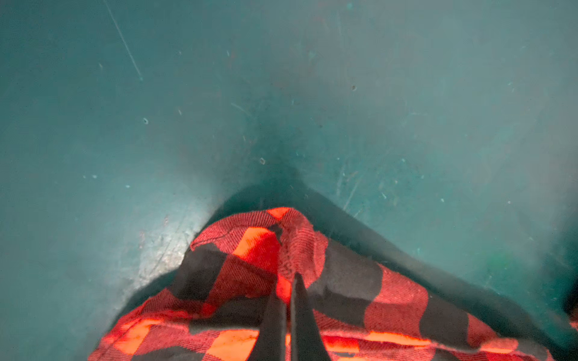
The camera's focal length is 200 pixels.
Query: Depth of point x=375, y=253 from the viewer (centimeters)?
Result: 12.9
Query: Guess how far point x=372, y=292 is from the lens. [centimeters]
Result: 12.1
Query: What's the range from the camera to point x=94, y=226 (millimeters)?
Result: 105
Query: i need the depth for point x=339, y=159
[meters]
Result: 0.114
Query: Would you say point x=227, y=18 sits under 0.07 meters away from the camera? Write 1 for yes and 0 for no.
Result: 0
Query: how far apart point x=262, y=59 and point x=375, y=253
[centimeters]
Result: 12.5
